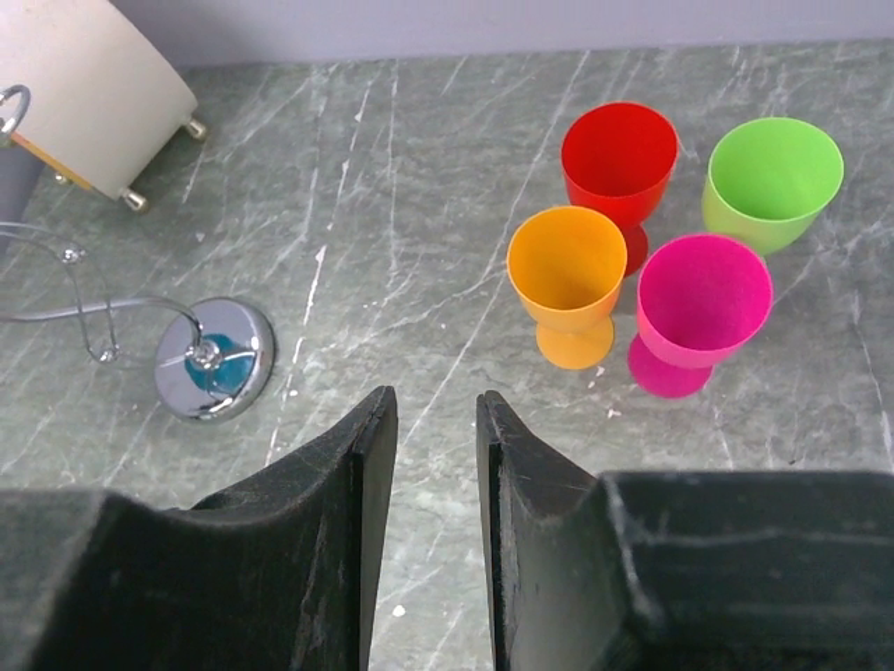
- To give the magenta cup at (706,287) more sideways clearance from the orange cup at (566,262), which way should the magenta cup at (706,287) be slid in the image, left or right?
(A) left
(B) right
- B
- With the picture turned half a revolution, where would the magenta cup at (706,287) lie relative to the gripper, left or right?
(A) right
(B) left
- B
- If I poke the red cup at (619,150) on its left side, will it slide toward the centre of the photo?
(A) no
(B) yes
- A
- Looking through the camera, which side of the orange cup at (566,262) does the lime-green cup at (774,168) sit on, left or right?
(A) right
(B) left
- A
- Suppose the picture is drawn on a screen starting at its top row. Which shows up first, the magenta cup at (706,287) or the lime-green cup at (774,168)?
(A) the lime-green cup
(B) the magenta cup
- A
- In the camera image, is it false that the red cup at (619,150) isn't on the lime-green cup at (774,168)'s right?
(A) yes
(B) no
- B
